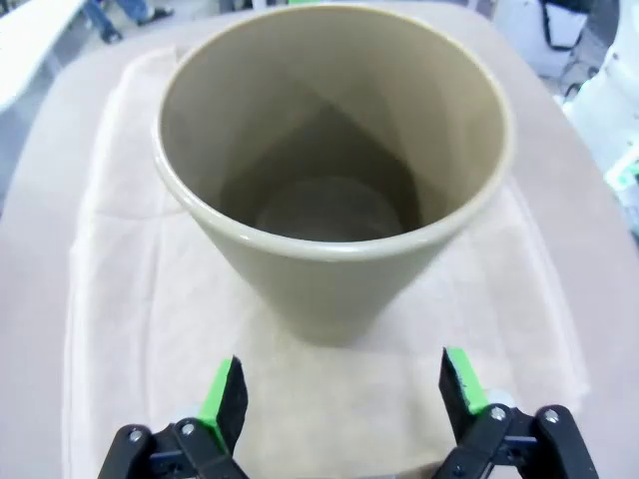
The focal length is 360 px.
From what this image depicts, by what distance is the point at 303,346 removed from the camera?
218 mm

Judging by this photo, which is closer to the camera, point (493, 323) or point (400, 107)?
point (400, 107)

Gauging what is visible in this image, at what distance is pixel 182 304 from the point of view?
231mm

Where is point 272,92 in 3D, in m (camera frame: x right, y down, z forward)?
(-0.023, -0.072, 0.142)

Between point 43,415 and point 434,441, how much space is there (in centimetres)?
27.5

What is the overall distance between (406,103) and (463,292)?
5.59 inches

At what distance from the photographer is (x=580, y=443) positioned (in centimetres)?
7.0

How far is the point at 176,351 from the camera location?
21.7cm

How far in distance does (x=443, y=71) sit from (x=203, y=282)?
0.644ft

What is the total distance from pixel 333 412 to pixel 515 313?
0.141 m

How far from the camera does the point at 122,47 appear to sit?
0.393 m

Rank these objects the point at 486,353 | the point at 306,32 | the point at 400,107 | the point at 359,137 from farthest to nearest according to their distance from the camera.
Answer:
the point at 486,353
the point at 359,137
the point at 400,107
the point at 306,32

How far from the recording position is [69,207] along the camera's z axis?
10.67 inches

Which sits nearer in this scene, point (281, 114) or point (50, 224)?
point (281, 114)

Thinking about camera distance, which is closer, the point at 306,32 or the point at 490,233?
the point at 306,32

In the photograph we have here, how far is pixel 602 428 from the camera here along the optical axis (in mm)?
190

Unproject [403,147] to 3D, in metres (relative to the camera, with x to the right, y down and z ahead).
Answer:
(0.036, -0.053, 0.160)

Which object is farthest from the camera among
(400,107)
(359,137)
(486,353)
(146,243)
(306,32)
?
(146,243)

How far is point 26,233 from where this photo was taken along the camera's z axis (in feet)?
0.851

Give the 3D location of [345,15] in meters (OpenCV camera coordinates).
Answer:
(0.008, -0.094, 0.117)

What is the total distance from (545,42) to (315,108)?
195.4cm

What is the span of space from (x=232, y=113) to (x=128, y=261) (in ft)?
0.548

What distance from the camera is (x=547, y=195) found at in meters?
0.276
